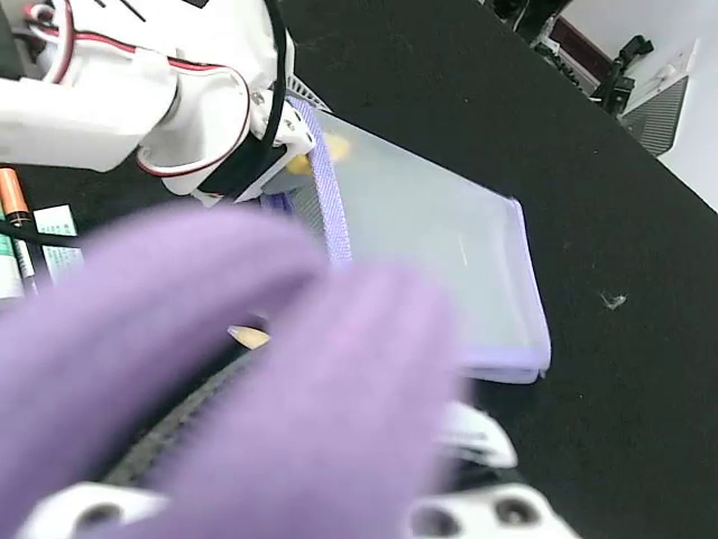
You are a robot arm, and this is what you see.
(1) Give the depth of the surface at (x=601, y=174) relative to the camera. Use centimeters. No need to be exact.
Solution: 42 cm or so.
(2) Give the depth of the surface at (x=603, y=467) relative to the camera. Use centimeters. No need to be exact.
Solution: The depth is 33 cm.
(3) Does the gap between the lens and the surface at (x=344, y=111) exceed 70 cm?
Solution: Nope
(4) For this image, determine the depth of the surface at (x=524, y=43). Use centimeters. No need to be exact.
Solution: 44 cm, roughly.
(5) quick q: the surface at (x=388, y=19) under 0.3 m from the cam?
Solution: Nope
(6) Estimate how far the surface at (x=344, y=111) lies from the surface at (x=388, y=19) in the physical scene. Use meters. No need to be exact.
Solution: I get 0.10 m.
